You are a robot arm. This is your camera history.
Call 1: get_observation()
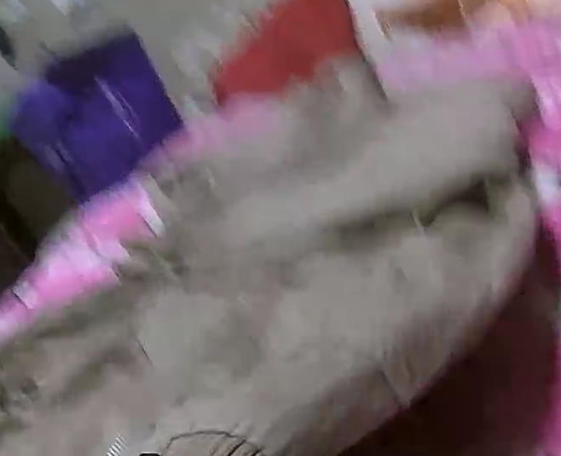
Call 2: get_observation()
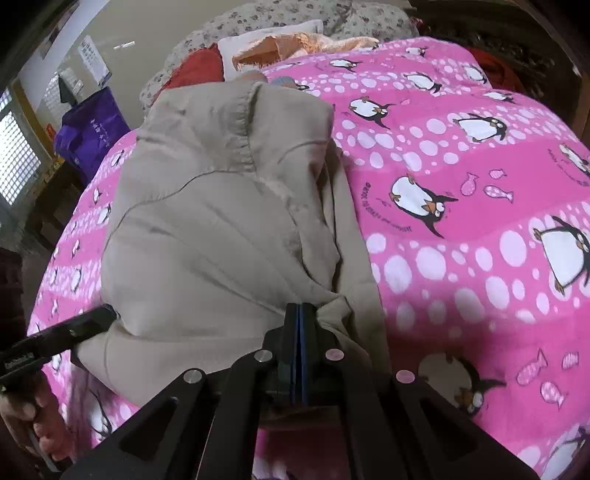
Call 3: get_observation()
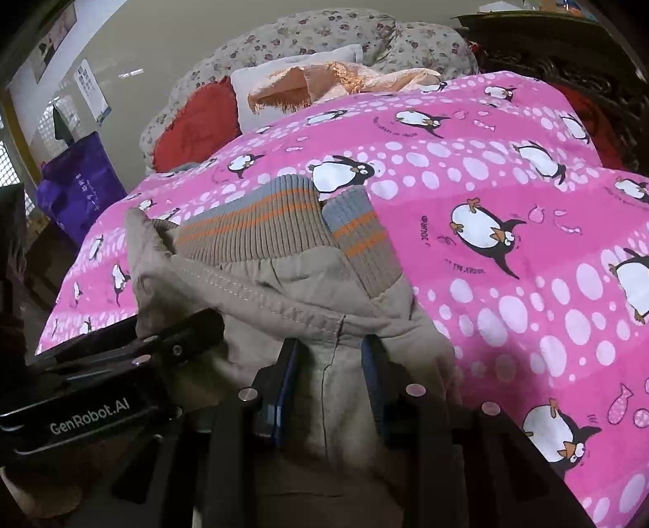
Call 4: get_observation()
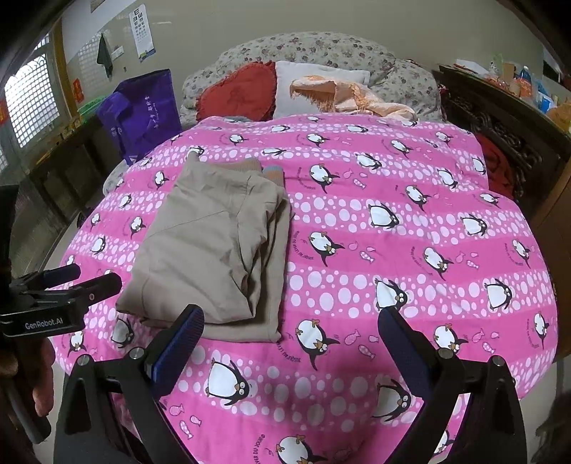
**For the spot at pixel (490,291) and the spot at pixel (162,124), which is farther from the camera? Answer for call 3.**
The spot at pixel (162,124).

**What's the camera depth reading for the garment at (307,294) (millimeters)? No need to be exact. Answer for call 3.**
116 mm.

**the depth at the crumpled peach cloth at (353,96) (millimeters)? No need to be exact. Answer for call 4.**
636 mm.

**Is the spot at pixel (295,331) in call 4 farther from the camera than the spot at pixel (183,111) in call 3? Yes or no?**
No.

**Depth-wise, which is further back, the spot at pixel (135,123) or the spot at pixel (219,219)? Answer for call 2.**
The spot at pixel (135,123).

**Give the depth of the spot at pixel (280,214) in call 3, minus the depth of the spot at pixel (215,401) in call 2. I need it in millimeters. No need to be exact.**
70 mm.

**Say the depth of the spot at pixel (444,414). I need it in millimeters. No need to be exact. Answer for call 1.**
257 mm.

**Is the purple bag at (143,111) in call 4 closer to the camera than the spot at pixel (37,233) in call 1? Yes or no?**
Yes.

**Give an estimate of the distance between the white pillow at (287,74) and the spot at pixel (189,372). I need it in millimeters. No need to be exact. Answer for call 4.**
997 mm.

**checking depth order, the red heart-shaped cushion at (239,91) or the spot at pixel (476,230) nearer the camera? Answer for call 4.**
The spot at pixel (476,230).

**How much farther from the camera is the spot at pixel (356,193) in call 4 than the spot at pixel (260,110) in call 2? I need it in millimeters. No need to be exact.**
217 mm.

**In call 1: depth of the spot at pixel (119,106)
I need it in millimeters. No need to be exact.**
1006 mm.

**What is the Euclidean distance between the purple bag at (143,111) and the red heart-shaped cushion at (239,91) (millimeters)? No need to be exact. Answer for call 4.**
418 mm.

